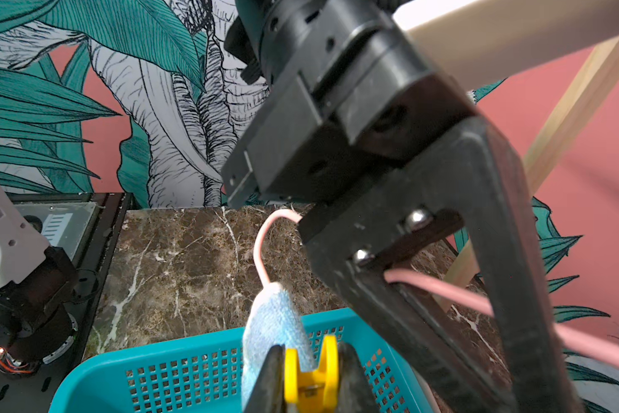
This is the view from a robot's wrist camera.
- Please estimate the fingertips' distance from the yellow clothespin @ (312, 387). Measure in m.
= 0.013
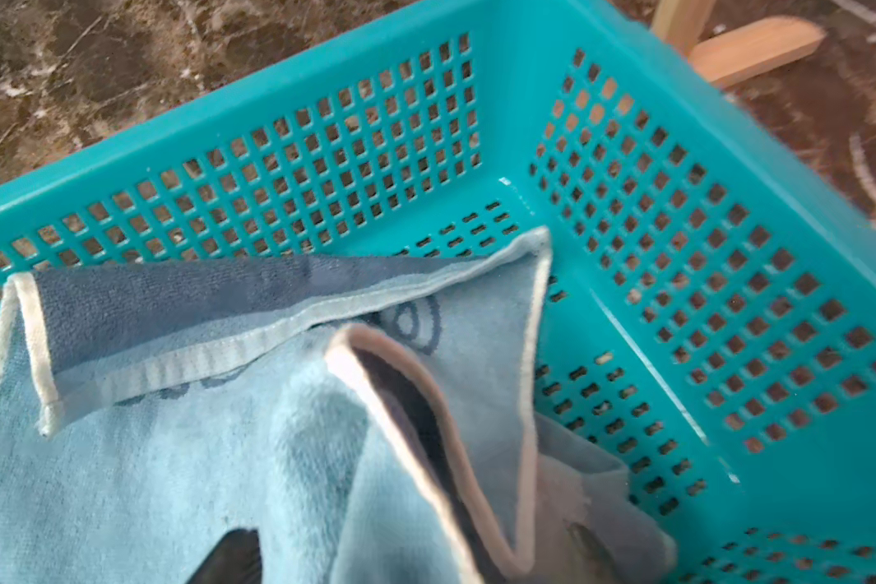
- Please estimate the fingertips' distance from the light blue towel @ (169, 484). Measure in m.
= 0.172
